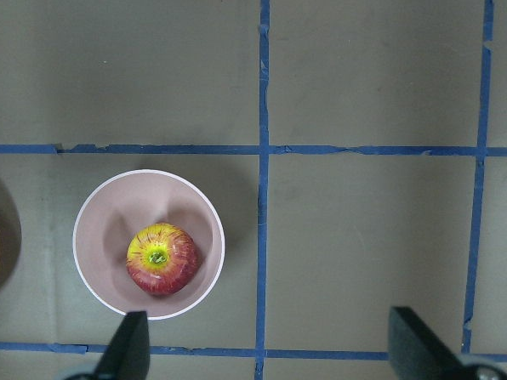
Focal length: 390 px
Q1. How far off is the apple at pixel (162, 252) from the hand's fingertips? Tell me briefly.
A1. About 9.7 in straight-line.

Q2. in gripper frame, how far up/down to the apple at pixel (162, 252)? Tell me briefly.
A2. Move 1.5 in down.

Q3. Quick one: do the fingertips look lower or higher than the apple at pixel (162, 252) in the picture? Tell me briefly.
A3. In the picture, the fingertips appear lower than the apple at pixel (162, 252).

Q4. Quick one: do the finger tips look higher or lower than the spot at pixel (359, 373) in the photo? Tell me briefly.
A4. The finger tips are higher in the photo.

